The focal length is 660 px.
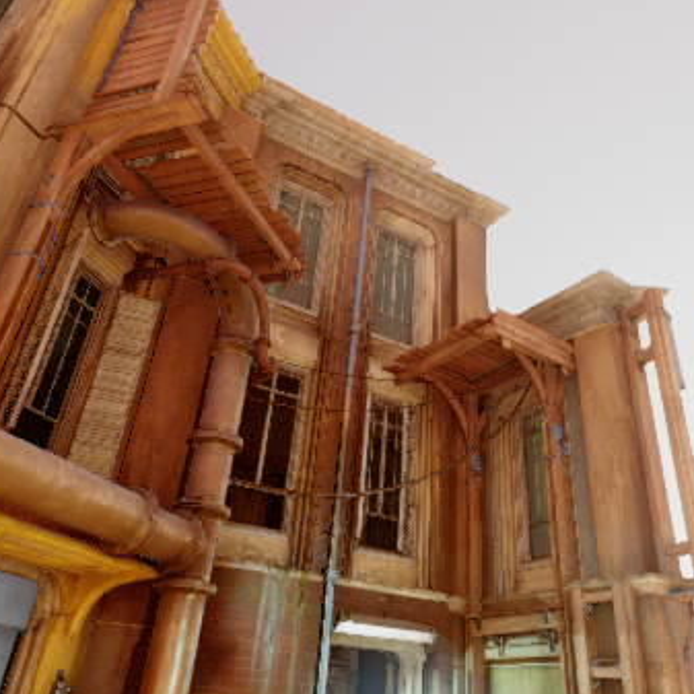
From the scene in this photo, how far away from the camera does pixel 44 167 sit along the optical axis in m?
7.75

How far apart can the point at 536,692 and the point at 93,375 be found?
7407mm

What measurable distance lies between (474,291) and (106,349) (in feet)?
24.6

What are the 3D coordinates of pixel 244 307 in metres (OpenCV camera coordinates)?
(-1.48, -0.62, 9.88)

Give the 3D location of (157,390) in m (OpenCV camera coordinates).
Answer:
(-2.59, 0.55, 9.52)

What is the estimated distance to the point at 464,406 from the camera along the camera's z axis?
12.2 meters

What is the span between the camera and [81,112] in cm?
836

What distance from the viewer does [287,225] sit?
9550 mm

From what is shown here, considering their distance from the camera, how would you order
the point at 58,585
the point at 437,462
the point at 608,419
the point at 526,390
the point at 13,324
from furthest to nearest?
the point at 437,462
the point at 526,390
the point at 608,419
the point at 58,585
the point at 13,324

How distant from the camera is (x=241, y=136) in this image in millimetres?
12039

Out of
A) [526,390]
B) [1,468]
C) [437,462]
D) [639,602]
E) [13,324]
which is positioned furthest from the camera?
[437,462]

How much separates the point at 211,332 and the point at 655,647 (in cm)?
732

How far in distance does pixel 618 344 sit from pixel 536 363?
56.3 inches

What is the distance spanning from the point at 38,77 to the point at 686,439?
9454mm

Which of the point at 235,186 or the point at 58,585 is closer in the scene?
the point at 58,585

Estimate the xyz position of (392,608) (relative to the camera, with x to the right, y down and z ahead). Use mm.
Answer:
(729, 3839, 10163)

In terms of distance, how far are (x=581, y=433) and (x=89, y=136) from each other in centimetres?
820

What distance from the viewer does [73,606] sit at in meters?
7.90

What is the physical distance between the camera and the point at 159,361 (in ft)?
31.8

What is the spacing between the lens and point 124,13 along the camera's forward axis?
366 inches

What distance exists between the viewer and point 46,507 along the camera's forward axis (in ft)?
20.9

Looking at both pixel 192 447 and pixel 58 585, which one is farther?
pixel 192 447

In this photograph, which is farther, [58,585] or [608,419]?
[608,419]
